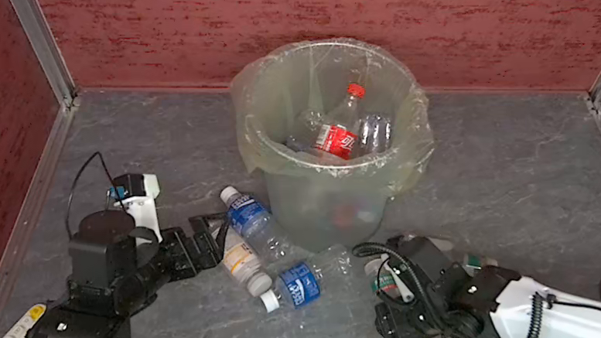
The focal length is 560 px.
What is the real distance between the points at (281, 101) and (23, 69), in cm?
55.3
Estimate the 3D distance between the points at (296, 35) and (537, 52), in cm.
50.9
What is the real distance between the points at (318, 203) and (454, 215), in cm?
28.2
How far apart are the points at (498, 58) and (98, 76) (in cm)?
88.1
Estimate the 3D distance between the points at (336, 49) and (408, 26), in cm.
27.9
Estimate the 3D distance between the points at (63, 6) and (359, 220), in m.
0.715
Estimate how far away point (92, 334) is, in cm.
55.0
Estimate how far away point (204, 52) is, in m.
1.186
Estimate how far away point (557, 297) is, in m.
0.571
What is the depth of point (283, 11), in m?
1.108
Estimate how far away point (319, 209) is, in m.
0.933
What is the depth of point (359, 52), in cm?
91.5
